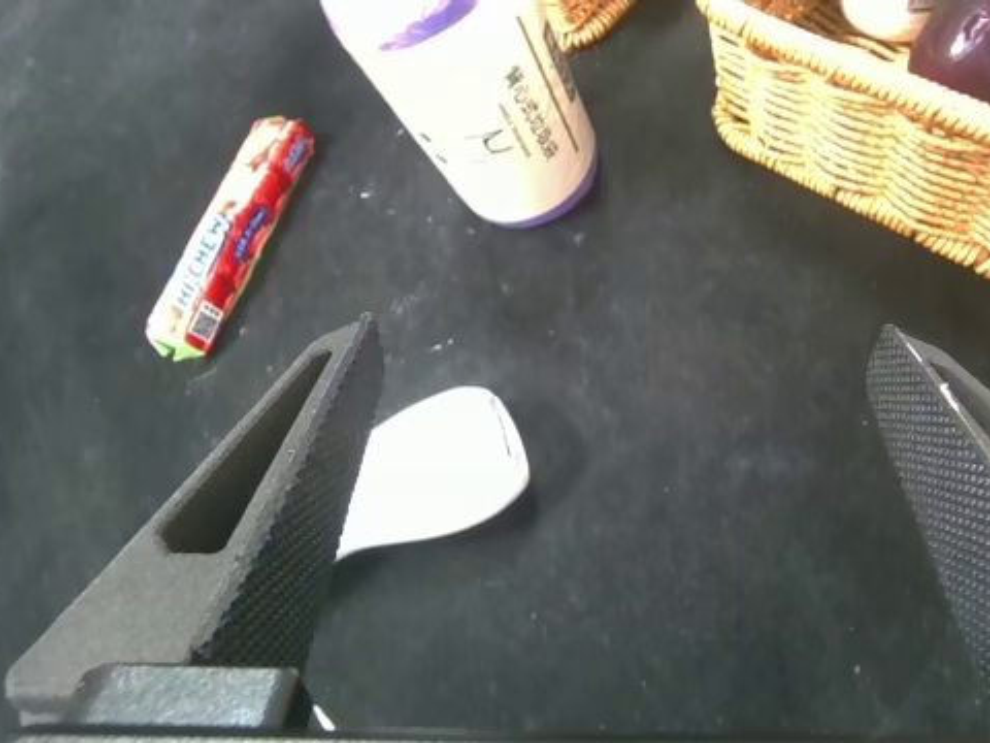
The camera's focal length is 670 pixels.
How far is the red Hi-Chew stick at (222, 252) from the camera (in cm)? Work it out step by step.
True size ≈ 13.2 cm
Endpoints: (168, 355), (293, 120)
Size in pixels = √((293 - 168)² + (355 - 120)²) = 266 px
Distance = focal length · true size / size in pixels = 670 · 13.2 / 266 = 33.2 cm
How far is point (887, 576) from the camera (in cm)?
20.2
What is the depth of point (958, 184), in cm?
20.2
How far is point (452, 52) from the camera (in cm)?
20.6
